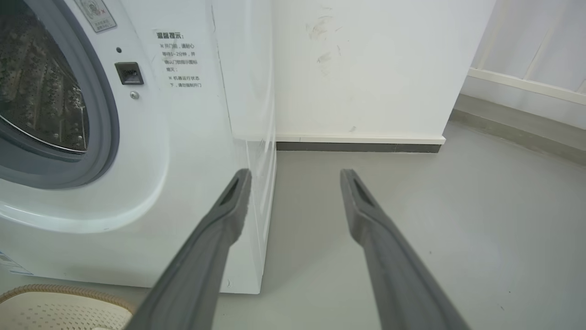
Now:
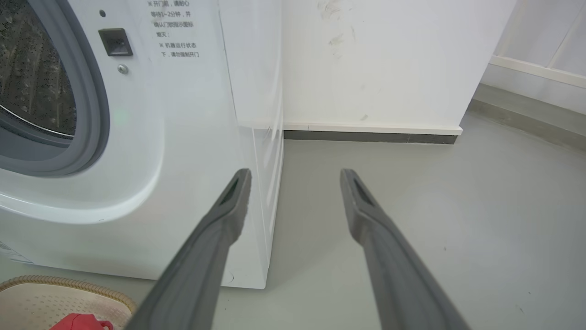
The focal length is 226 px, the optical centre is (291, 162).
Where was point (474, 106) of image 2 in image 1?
[456, 116]
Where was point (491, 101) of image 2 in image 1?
[472, 111]
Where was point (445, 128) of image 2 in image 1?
[429, 137]
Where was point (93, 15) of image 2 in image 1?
[111, 51]
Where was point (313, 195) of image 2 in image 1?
[305, 204]
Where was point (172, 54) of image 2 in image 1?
[179, 84]
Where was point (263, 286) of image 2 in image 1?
[257, 291]
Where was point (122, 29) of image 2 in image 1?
[136, 63]
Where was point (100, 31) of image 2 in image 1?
[115, 64]
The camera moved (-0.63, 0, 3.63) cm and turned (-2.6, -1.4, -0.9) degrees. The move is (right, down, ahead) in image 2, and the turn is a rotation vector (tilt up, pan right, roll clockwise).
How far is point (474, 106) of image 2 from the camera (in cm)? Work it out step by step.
Match in image 1: (456, 116)
Lens distortion: small
Corrected for the turn = (456, 116) rotated by (2.6, 1.4, 0.9) degrees = (467, 107)
Parallax in x = 467 - 474 = -7 px, too small to triangulate
Estimated depth ≈ 114.9 cm
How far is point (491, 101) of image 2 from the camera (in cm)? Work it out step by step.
Match in image 1: (472, 111)
Lens distortion: too large to triangulate
Estimated depth ≈ 112.0 cm
